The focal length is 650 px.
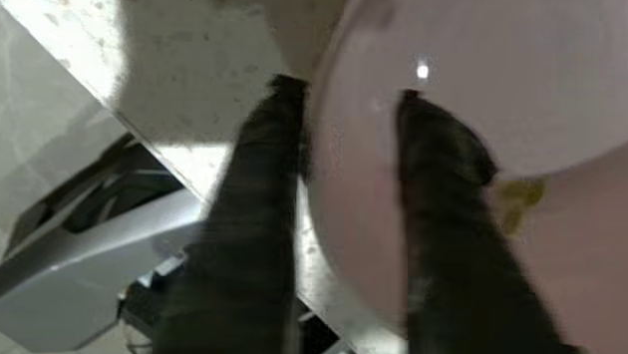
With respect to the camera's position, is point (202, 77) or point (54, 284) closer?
point (202, 77)

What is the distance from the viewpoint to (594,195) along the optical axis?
18.4 centimetres

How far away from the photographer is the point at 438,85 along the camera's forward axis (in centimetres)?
16.8

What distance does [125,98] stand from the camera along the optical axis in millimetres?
159

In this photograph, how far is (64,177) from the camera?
1.207 meters

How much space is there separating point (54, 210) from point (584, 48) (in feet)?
3.682

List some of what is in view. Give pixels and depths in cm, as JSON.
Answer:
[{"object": "bowl", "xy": [590, 46], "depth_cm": 16.7}]

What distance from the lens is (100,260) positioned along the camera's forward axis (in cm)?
96.6

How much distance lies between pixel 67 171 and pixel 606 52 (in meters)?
1.165

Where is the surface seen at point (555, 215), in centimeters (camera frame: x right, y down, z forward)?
(6.7, 1.1, 18.5)

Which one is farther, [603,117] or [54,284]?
[54,284]

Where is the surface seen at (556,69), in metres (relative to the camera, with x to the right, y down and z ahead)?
(0.062, -0.028, 0.170)

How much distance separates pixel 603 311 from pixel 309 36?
0.103 meters

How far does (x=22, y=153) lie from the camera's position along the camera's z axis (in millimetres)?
1171

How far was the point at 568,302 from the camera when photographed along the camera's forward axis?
17.2cm

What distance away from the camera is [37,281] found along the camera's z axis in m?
0.988

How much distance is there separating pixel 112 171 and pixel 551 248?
97.9 cm
